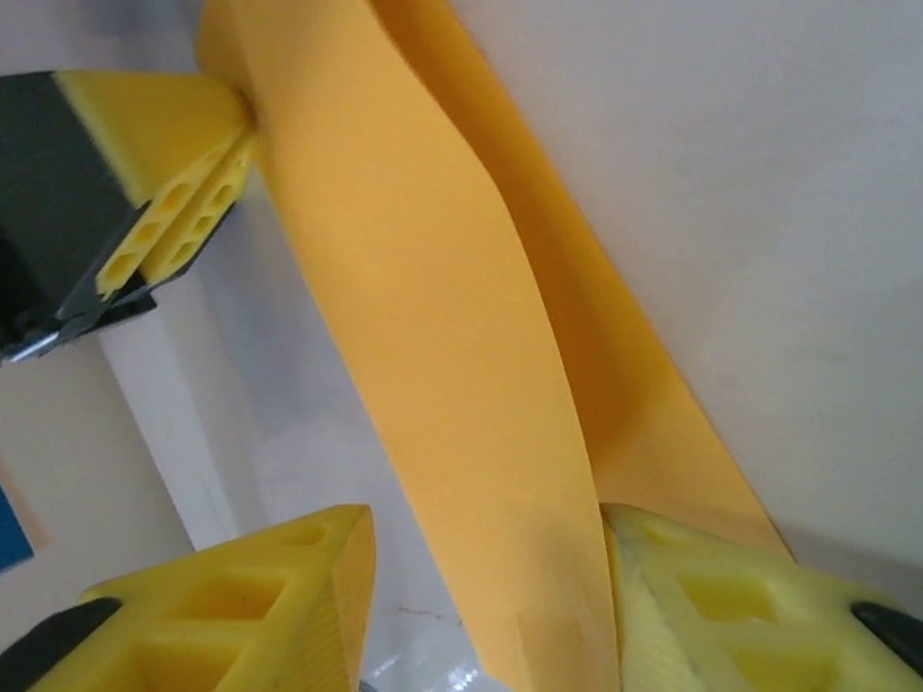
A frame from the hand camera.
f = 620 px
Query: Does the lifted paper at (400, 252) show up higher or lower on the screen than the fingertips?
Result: higher
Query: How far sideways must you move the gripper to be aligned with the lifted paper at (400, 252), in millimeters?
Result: left by 18
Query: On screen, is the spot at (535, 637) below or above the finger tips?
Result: below
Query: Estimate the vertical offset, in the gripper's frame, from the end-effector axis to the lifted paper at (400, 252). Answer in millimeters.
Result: up by 23
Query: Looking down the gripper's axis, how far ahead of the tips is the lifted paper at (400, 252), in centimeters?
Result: 5.9
